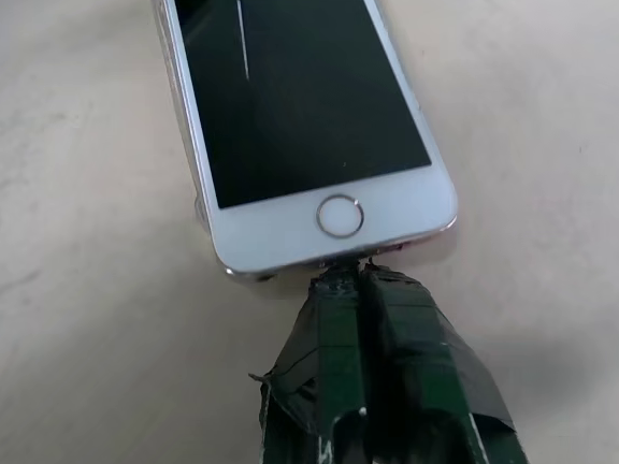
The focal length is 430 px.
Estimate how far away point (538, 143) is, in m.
0.122
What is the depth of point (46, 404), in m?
0.090
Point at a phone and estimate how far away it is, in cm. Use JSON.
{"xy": [315, 161], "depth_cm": 9.9}
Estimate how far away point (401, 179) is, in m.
0.100
